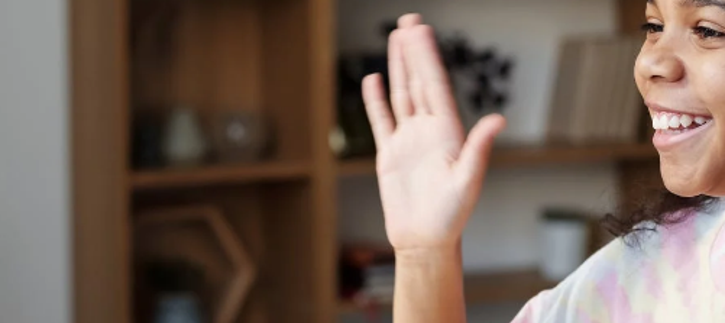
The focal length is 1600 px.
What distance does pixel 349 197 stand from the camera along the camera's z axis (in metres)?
3.59

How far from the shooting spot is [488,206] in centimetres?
369

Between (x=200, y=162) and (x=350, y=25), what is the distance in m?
0.50

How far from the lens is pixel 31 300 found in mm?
3323

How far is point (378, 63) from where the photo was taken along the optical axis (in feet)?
11.0

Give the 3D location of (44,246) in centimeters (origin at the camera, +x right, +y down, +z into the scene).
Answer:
(-66, 18, 333)

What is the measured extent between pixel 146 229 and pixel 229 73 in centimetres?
38

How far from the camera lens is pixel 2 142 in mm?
3256

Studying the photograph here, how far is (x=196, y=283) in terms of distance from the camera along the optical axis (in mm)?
3358

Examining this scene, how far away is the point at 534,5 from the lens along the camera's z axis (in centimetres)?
370

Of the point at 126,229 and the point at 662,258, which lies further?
the point at 126,229

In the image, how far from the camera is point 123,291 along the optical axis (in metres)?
3.14

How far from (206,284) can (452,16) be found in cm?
83

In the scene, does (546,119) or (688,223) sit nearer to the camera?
(688,223)

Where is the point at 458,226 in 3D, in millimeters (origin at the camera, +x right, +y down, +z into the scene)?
(80, 55, 1343)

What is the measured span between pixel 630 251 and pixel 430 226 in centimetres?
19

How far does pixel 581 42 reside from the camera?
11.6 feet

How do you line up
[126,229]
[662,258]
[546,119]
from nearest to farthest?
1. [662,258]
2. [126,229]
3. [546,119]

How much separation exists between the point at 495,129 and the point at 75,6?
2087mm

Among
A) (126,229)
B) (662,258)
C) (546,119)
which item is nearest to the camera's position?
(662,258)

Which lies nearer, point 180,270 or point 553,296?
point 553,296

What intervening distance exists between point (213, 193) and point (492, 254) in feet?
2.27

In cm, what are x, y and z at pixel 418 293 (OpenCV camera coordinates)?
(5, 11, 137)
